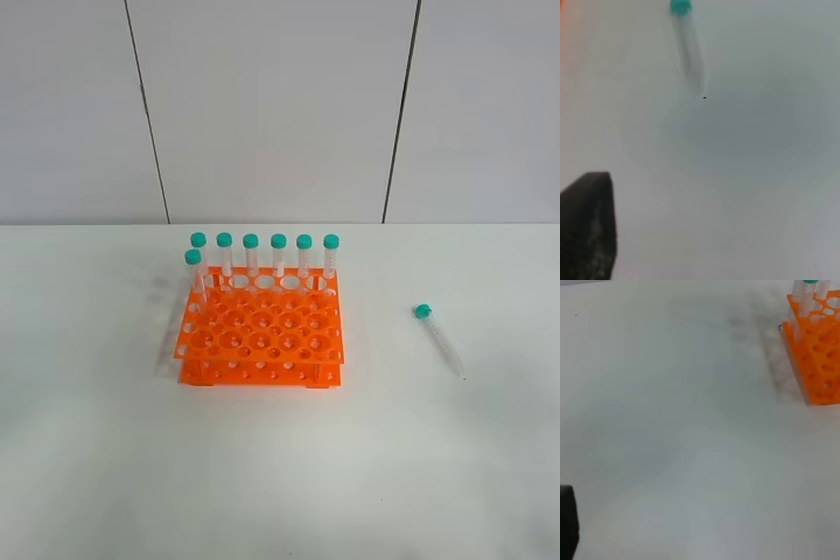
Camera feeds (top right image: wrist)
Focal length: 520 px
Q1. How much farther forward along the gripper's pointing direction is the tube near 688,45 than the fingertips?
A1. 37 centimetres from the fingertips.

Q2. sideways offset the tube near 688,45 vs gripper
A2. 6 centimetres to the left, roughly.

